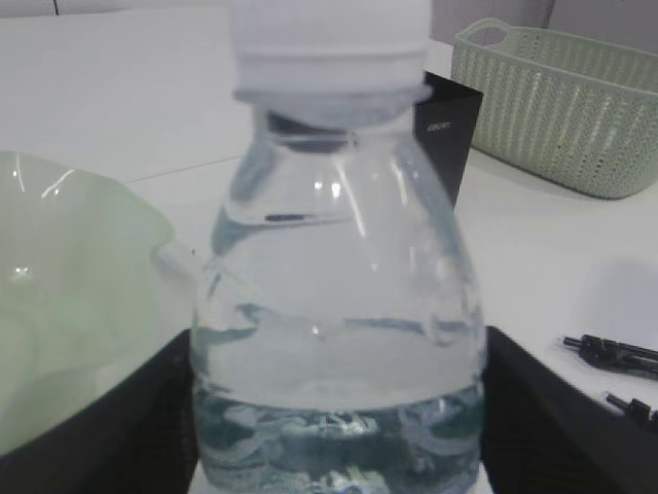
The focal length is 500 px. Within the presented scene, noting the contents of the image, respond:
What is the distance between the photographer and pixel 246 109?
54.5cm

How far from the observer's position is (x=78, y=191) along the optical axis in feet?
0.919

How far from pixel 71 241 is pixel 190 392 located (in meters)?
0.213

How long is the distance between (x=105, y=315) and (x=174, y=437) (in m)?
0.183

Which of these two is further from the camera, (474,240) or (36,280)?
(474,240)

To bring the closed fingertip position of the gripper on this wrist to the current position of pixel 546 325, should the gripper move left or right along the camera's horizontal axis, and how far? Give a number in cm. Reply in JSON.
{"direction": "right", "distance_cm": 12.1}

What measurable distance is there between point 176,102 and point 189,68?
12.6cm

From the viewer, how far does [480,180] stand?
0.444 metres

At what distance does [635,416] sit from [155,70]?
1.998ft

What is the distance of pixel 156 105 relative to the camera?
1.760 ft

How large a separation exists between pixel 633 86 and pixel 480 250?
30.4 cm

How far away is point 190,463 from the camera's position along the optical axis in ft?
0.340

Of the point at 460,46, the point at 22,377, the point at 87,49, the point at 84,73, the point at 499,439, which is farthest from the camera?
the point at 87,49

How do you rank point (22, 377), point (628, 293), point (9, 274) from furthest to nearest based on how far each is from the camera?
point (628, 293) → point (9, 274) → point (22, 377)

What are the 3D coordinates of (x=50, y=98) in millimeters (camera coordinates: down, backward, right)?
(-137, -530, -289)

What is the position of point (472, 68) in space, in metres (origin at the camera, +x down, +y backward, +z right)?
(-0.148, -0.467, 0.132)

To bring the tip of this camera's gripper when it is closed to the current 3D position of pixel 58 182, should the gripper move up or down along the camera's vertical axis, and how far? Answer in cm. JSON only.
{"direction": "up", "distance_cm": 5.8}

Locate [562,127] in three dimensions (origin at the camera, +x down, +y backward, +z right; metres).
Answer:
(-0.085, -0.418, 0.192)

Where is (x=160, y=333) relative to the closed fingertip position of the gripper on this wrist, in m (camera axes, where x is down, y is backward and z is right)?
(0.022, -0.141, -0.089)

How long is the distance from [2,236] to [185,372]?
0.238 metres

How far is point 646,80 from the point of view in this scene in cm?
50.2

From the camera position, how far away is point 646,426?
8.77 inches

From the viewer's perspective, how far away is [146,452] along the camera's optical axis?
82 mm

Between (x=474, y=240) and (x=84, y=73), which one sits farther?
(x=84, y=73)

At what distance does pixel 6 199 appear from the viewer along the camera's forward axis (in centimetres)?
28.0

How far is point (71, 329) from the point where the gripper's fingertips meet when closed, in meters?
0.187

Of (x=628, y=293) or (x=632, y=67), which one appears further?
(x=632, y=67)
